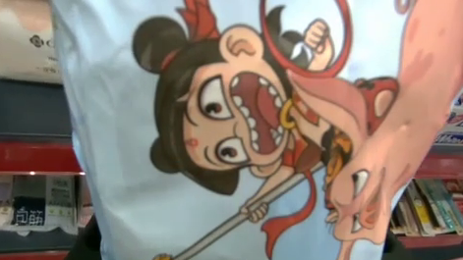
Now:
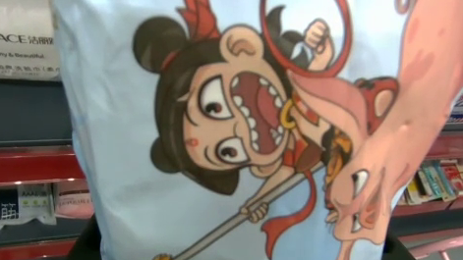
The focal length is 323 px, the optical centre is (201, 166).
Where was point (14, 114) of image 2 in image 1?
[66, 113]
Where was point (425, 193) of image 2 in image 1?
[438, 225]
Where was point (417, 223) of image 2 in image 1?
[431, 257]
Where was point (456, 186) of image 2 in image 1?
out of view
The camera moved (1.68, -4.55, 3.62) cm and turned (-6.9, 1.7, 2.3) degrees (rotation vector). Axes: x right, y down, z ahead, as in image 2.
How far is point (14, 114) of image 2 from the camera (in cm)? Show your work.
Same point in image 1: (66, 113)
Lens distortion: small
Without the rotation = (66, 113) rotated by (6.9, -1.7, -2.3) degrees = (48, 77)
Disparity in y = 77 - 114 = -37 px
Pixels from centre = 77 - 166 = -89 px
Depth = (focal length * move down - pixels from centre * move ahead) / disparity = (323 * (-4.55) - (-89) * 3.62) / (-37) = (-1469.65 - (-322.18)) / (-37) = -1147.47 / (-37) = 31.0 cm
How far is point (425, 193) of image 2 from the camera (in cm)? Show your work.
Same point in image 1: (438, 225)
Lens distortion: small
Without the rotation = (438, 225) rotated by (6.9, -1.7, -2.3) degrees = (422, 176)
Disparity in y = 176 - 193 = -17 px
Pixels from centre = 176 - 166 = 10 px
Depth = (focal length * move down - pixels from centre * move ahead) / disparity = (323 * (-4.55) - 10 * 3.62) / (-17) = (-1469.65 - 36.2) / (-17) = -1505.85 / (-17) = 88.6 cm
